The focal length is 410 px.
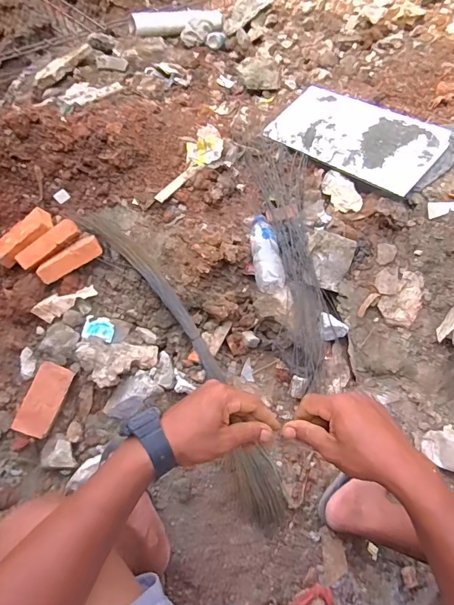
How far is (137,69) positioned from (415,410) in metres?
1.626

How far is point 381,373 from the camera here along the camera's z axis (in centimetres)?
98.4

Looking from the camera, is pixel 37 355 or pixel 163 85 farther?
pixel 163 85

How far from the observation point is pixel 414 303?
3.165ft

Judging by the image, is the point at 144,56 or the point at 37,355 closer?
the point at 37,355

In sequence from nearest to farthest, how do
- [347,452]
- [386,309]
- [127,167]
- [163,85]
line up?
[347,452]
[386,309]
[127,167]
[163,85]

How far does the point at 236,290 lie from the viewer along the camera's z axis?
104.1cm

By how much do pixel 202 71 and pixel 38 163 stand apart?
989 mm

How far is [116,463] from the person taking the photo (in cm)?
42.6

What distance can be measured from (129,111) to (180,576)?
1218 mm

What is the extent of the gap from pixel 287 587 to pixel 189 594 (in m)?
0.197

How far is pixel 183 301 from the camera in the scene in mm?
1011

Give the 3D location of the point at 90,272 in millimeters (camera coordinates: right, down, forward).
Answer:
(-349, -80, 1102)

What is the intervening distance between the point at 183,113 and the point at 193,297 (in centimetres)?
76.9

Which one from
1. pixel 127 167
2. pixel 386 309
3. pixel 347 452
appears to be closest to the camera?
pixel 347 452

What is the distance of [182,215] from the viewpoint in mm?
1139

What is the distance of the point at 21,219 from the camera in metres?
1.186

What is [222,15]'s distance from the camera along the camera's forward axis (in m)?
1.978

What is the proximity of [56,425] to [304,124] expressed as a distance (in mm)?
1070

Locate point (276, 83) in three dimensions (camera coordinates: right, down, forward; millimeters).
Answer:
(187, -829, 1519)

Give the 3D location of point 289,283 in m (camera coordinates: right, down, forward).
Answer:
(0.153, -0.046, 1.002)

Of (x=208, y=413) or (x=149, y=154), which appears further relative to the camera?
(x=149, y=154)

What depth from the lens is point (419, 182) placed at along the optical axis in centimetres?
101.8
